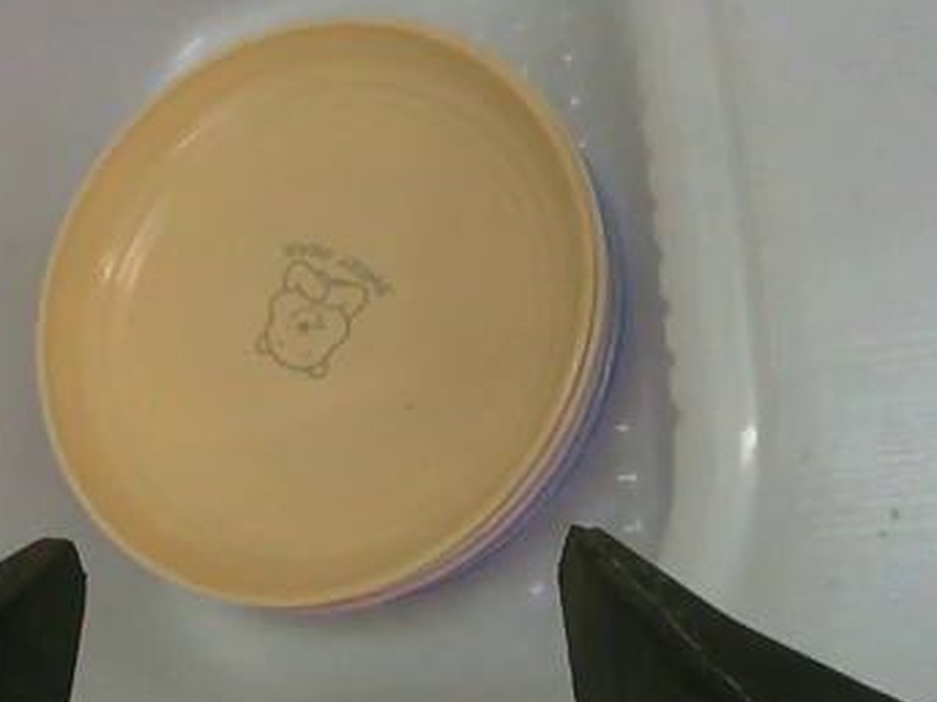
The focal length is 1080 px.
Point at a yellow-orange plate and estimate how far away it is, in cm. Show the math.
Pixel: (318, 310)
Edge pixels: (103, 527), (534, 96)
Apparent size = √((534 - 103)² + (527 - 96)²) = 610 px
True size ≈ 19.6 cm
Depth = focal length · true size / apparent size = 1080 · 19.6 / 610 = 34.7 cm
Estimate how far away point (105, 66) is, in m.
0.450
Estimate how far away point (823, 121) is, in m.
0.357
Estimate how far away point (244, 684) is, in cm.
42.1
